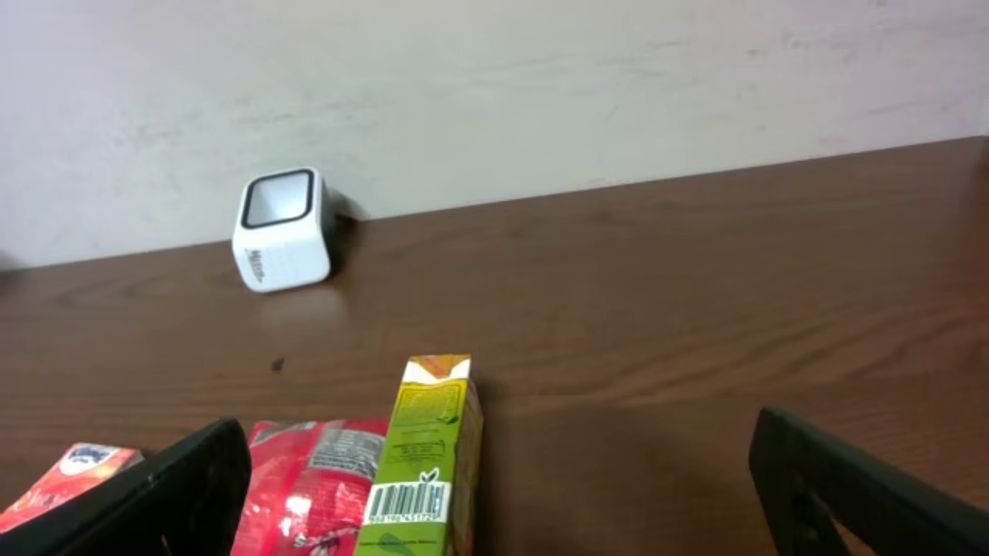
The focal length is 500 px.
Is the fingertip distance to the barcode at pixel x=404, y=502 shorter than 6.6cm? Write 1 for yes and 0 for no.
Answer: 0
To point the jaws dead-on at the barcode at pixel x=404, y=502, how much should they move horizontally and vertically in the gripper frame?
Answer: 3.7cm to the left, 10.7cm down
